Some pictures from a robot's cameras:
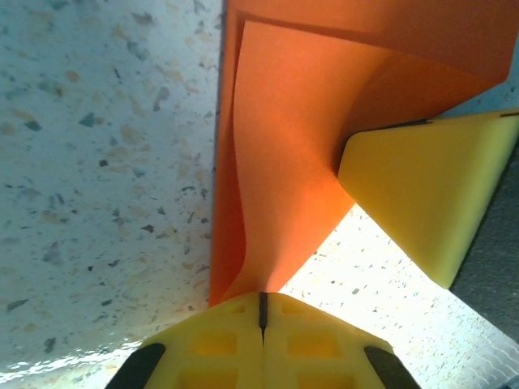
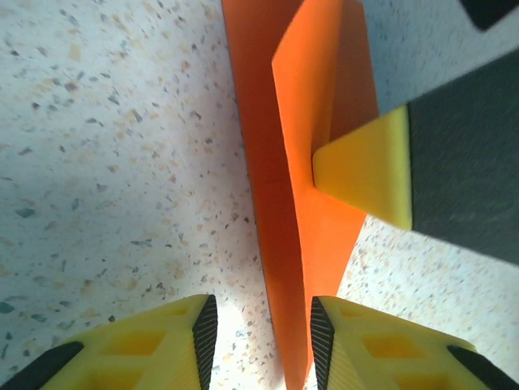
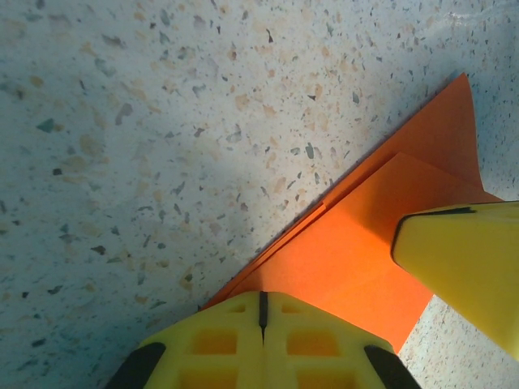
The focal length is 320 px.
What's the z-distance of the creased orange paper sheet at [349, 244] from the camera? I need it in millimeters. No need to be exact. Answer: 115
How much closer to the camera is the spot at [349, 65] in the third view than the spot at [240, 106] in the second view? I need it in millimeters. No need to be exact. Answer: 31
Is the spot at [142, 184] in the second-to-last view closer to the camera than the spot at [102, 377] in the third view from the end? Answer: Nope
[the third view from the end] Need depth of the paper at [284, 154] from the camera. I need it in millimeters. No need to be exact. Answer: 81
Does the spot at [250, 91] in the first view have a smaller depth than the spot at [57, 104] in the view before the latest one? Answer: Yep
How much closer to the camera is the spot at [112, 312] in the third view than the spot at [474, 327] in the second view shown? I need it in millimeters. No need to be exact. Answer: 161
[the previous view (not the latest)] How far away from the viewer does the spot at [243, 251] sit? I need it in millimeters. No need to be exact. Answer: 130
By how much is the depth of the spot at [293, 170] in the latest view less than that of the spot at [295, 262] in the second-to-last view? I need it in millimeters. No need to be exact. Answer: 34
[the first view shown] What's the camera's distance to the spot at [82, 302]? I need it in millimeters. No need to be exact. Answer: 72
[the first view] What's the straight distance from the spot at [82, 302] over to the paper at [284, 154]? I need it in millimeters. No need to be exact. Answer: 60
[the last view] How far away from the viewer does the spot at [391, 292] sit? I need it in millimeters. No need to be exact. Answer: 139
